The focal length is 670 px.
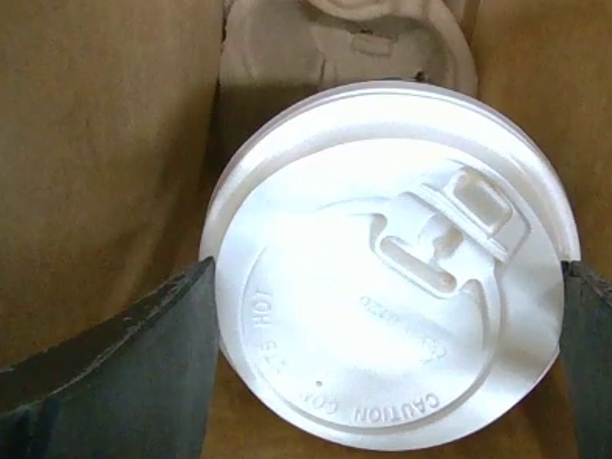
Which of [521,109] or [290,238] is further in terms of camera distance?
[521,109]

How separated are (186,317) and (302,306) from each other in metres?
0.035

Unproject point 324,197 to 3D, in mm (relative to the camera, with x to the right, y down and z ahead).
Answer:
(4, -7, 138)

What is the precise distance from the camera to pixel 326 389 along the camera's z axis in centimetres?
15.7

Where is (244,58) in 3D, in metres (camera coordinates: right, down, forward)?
(-0.021, -0.061, 0.240)

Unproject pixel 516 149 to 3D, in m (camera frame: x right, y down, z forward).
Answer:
(0.042, -0.016, 0.129)

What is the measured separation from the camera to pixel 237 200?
0.144m

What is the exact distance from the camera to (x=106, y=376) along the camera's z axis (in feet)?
0.299

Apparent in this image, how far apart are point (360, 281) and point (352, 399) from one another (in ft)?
0.098

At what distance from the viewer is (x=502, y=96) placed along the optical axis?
212 millimetres

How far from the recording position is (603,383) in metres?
0.109

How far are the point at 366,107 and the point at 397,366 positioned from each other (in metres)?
0.060

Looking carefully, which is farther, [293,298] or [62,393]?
[293,298]

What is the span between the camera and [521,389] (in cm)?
14.6

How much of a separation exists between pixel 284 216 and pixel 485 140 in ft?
0.145

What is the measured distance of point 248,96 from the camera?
0.807 ft

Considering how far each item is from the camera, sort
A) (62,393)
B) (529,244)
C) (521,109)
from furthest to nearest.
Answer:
(521,109), (529,244), (62,393)

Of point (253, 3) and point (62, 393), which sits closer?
point (62, 393)

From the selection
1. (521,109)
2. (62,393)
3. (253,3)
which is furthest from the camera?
(253,3)

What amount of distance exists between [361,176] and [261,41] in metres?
0.118

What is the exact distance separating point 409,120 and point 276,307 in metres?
0.051

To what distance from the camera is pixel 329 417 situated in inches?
6.22

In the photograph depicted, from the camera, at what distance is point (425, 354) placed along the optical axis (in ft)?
0.494
